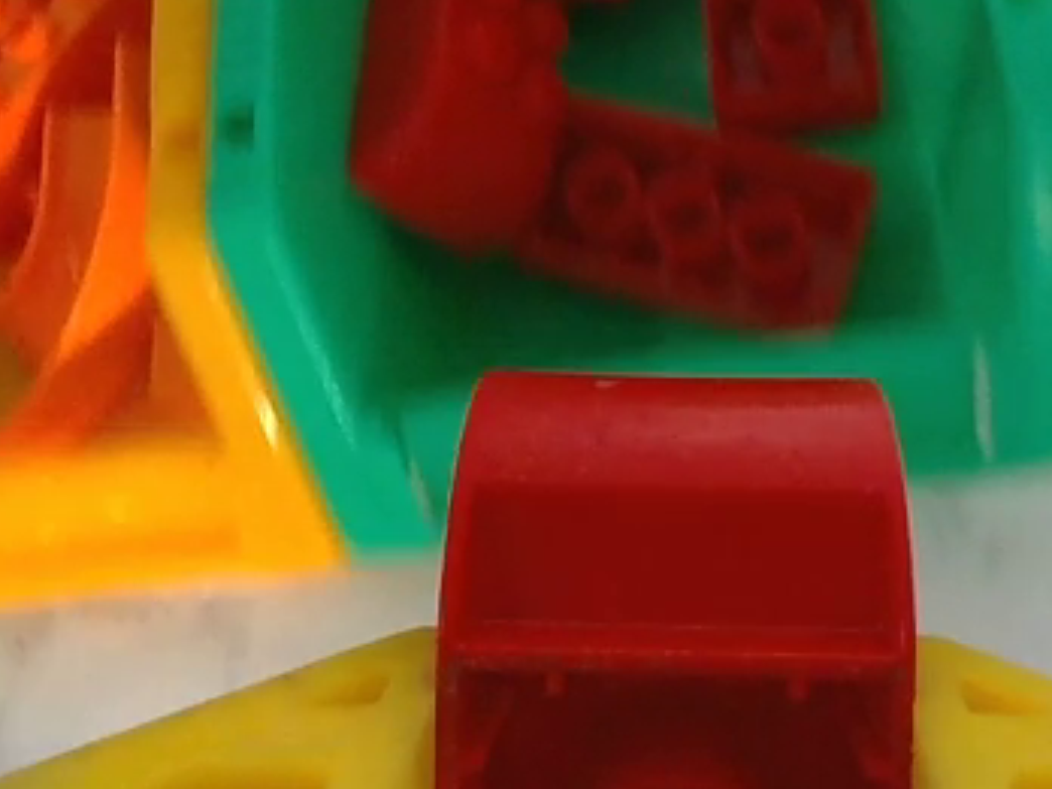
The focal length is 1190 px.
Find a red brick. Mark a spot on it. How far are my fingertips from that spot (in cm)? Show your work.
Where the fingertips would meet: at (672, 701), depth ≈ 9.3 cm
Red brick: at (675, 642), depth ≈ 8.0 cm
Ahead = object depth - fingertip depth = 8.0 - 9.3 = -1.3 cm
Right of the fingertips ≈ 0.0 cm
Down from the fingertips ≈ -0.9 cm
Distance = sqrt(ahead^2 + right^2 + down^2) = sqrt((-1.3)^2 + 0.0^2 + (-0.9)^2) = 1.6 cm
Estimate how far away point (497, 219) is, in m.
0.21
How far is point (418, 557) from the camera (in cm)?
22.8
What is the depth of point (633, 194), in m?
0.22
